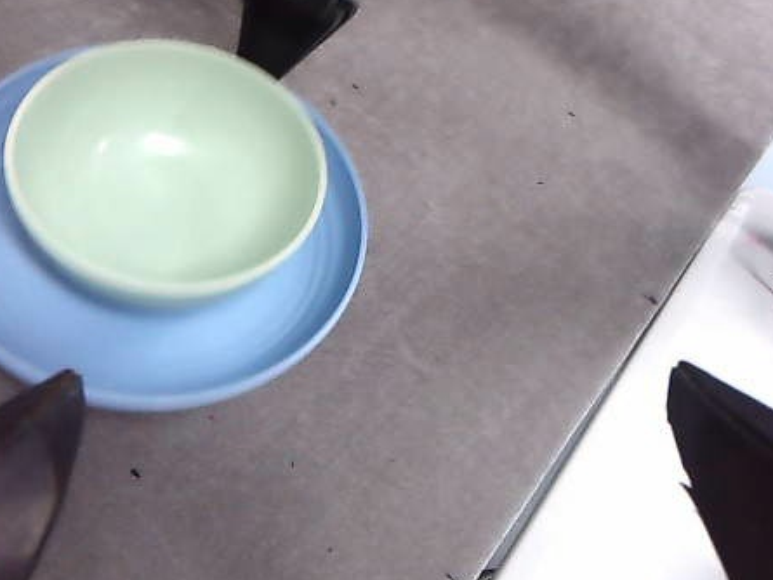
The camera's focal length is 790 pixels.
- Turning the camera which way, left or right, would fail to move the blue plate @ (141, 358) toward the centre of the frame?
- Right
- Using clock directions with 12 straight ahead, is the green bowl @ (167, 171) nearer 9 o'clock or 3 o'clock for someone behind the camera facing the same way?
- 9 o'clock
- If the blue plate @ (141, 358) were pushed a little toward the right edge of the frame, would it get farther from the centre?
- No
